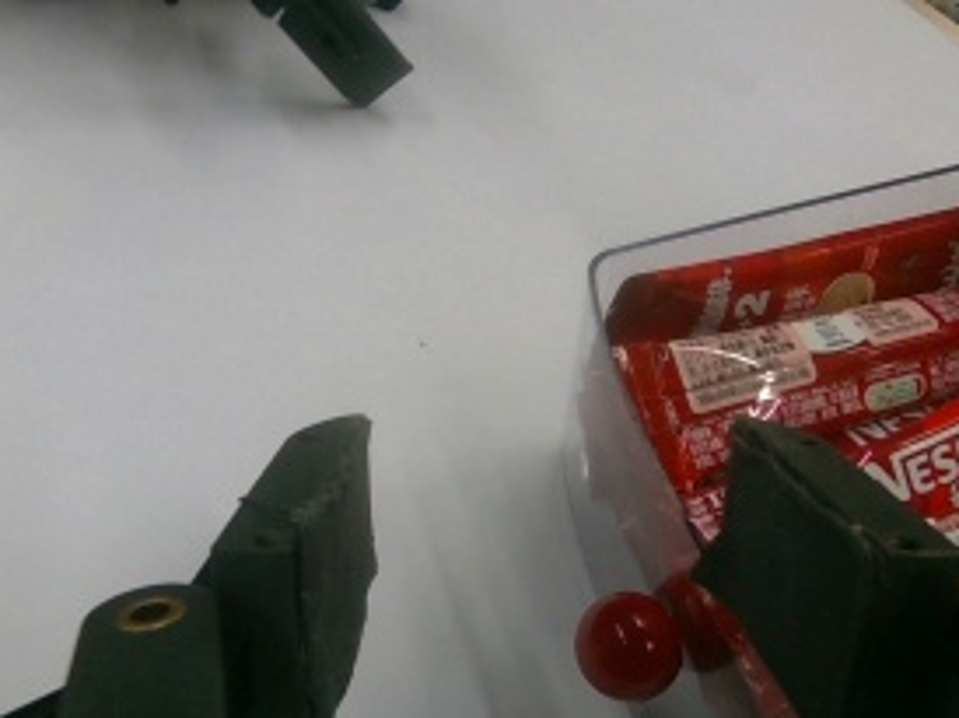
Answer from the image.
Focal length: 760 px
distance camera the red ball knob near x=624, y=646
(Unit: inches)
Approximately 4.7 inches.
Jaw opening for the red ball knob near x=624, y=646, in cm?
Approximately 1.6 centimetres.
